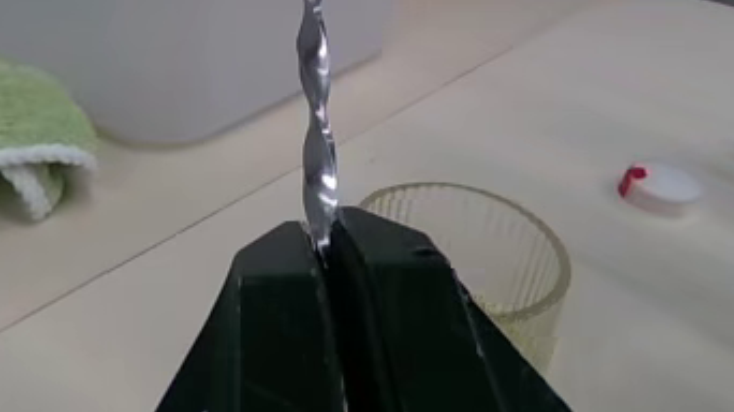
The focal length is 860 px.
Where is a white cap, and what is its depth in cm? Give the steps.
Location: (662, 187)
Edge pixels: (622, 178), (697, 197)
Apparent size = √((697 - 622)² + (197 - 178)²) = 77 px
True size ≈ 3.8 cm
Depth = focal length × true size / apparent size = 860 × 3.8 / 77 = 42.4 cm
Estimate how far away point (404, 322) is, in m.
0.069
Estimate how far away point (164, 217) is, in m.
0.418
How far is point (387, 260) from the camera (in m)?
0.076
